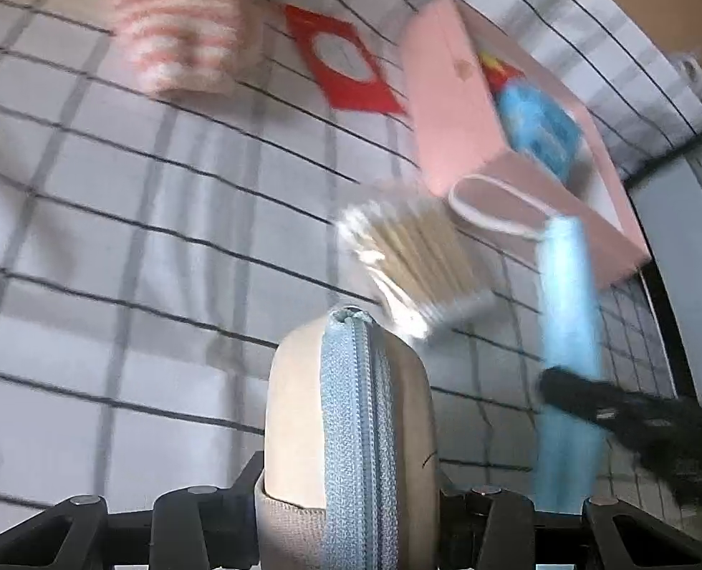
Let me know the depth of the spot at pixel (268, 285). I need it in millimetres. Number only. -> 241
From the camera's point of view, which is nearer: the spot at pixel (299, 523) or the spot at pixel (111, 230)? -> spot at pixel (299, 523)
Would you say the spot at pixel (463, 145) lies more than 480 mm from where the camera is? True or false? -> False.
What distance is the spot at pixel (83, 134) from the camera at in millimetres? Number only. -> 214
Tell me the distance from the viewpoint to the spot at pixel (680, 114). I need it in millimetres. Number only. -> 483
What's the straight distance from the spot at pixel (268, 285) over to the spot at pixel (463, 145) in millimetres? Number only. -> 169
